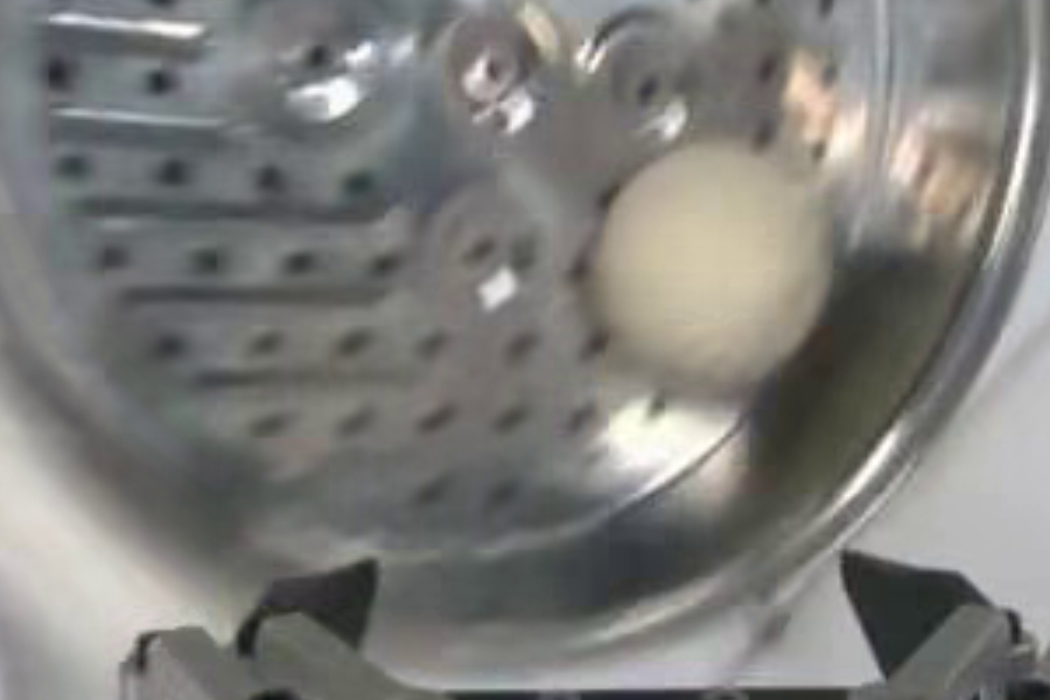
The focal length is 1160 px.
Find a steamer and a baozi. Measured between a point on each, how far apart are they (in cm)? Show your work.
Steamer: at (313, 43), depth ~ 31.4 cm
Baozi: at (712, 257), depth ~ 33.3 cm
Difference in the image plane ~ 12.5 cm
Depth difference = 33.3 - 31.4 = 1.9 cm
Total distance = sqrt(difference in the image plane**2 + depth difference**2) = sqrt(12.5**2 + 1.9**2) = 12.6 cm
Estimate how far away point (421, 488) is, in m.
0.350
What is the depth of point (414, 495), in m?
0.349
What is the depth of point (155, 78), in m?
0.299
